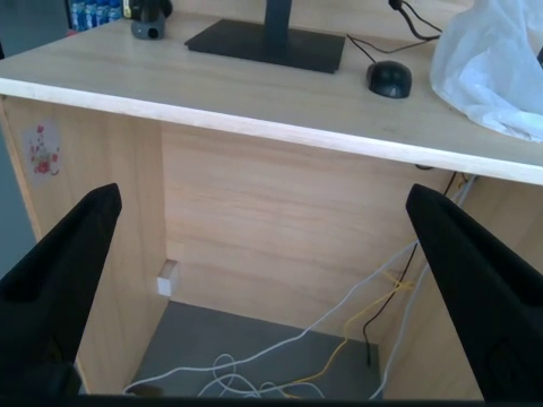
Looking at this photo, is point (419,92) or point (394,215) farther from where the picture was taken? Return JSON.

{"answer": "point (394,215)"}

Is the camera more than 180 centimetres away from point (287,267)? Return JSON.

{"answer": false}

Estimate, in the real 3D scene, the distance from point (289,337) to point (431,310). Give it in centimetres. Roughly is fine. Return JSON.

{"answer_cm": 46}

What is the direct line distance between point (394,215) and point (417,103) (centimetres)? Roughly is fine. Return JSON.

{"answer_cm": 52}

